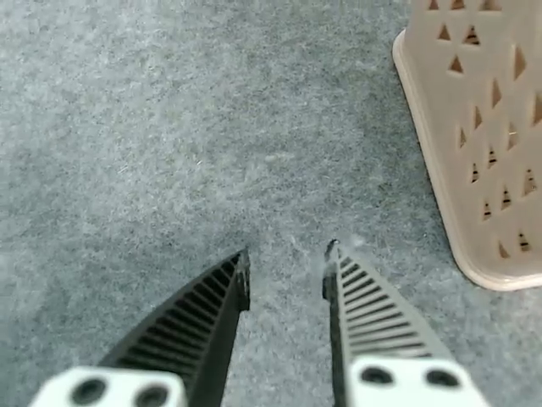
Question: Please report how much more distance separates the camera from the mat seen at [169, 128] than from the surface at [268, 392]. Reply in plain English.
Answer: Compared with the surface at [268, 392], the mat seen at [169, 128] is farther from the lens by 4.5 cm.

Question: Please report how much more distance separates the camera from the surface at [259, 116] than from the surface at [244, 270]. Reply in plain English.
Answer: Compared with the surface at [244, 270], the surface at [259, 116] is farther from the lens by 8.0 cm.

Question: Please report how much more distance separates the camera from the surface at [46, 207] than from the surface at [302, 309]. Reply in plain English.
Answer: Compared with the surface at [302, 309], the surface at [46, 207] is farther from the lens by 3.0 cm.

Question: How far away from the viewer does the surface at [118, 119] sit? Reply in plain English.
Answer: The picture puts the surface at [118, 119] at a depth of 21.6 cm.

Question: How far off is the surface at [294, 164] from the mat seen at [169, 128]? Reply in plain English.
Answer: The direct distance between the mat seen at [169, 128] and the surface at [294, 164] works out to 7.2 cm.

